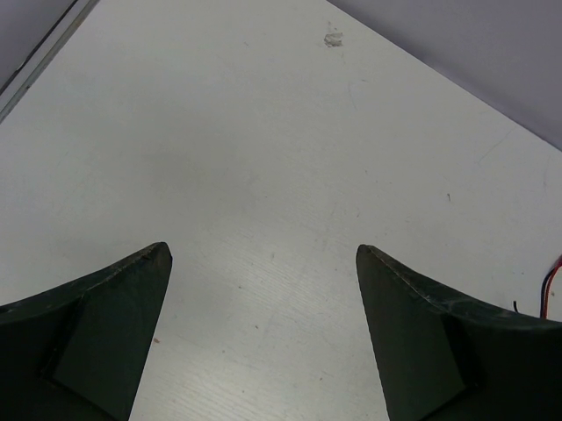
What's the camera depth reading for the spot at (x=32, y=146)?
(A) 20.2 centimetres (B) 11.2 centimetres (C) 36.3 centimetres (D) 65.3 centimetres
C
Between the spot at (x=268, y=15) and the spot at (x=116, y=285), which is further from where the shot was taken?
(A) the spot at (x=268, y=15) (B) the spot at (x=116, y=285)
A
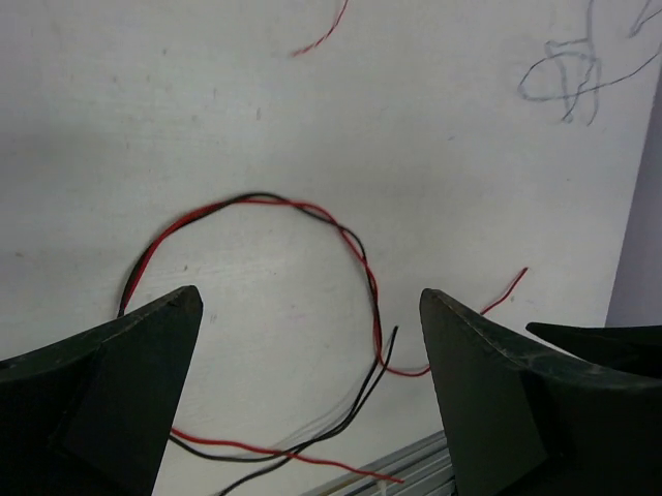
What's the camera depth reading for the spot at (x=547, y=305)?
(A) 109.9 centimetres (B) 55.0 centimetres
B
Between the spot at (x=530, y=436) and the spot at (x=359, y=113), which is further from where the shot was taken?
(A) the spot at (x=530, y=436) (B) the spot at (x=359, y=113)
B
